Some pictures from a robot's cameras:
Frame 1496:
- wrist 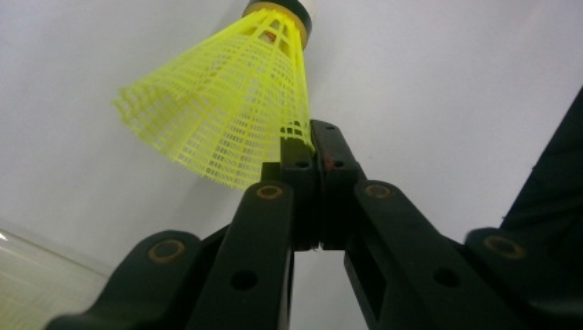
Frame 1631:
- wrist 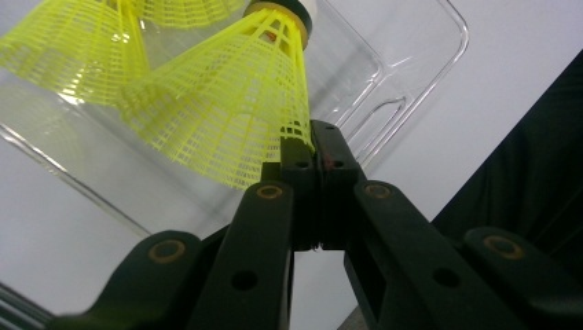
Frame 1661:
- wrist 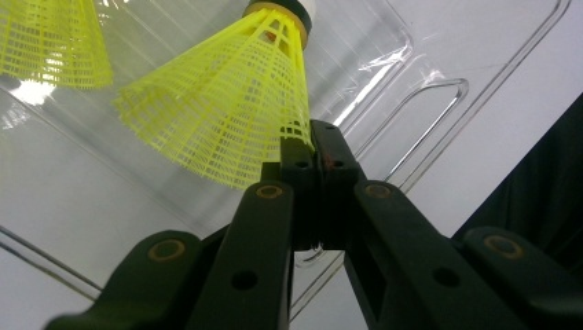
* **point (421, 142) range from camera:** 0.20 m
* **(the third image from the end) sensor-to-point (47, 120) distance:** 0.14 m
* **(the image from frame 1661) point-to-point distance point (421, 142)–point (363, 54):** 0.07 m
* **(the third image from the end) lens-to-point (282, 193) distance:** 0.08 m
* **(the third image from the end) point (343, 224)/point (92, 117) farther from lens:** point (92, 117)
